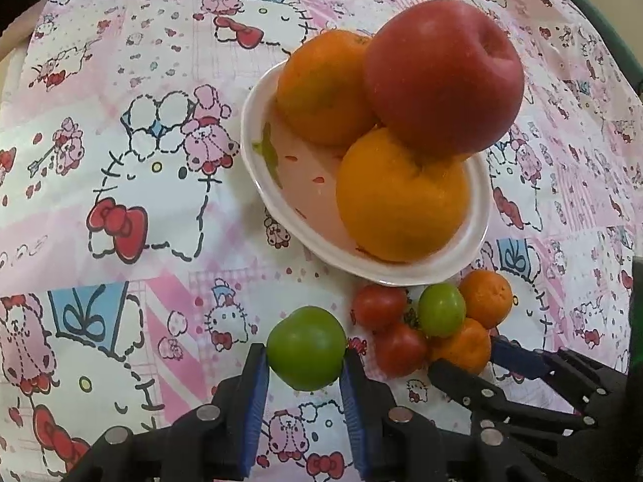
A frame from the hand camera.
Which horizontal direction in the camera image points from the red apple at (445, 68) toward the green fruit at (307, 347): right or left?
left
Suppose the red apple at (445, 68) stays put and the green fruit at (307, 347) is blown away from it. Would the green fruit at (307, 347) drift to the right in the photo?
no
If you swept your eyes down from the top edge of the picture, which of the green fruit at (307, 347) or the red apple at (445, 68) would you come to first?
the red apple
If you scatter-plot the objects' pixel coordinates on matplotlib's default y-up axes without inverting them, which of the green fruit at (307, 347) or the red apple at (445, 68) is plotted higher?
the green fruit
